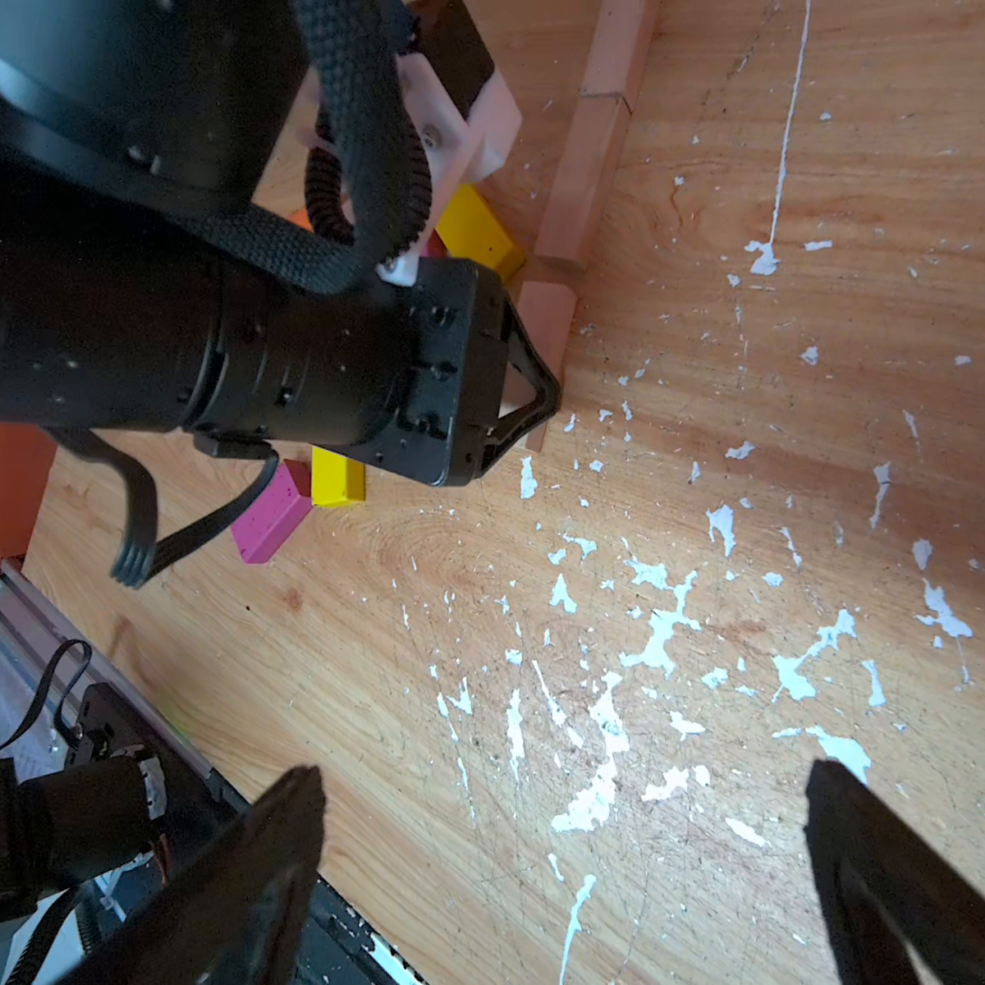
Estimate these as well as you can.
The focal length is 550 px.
What planar nudge makes the fingers point straight at the orange block at pixel column 592, row 152?
(A) 1.0 cm to the right, 10.2 cm down
(B) 1.0 cm to the right, 10.2 cm up
=> (B)
What's the distance from my viewpoint to the yellow block at pixel column 498, row 248?
(A) 19.0 cm
(B) 8.6 cm
(C) 28.3 cm
(D) 12.8 cm
=> (C)
How far does the arm still need to advance before the fingertips are even with the orange block at pixel column 592, row 152?
(A) 49.0 cm
(B) 96.0 cm
(C) 188.1 cm
(D) 25.0 cm
=> (D)
How much space is there between your fingertips and the magenta block at pixel column 280, row 507?
(A) 14.3 cm
(B) 29.7 cm
=> (B)
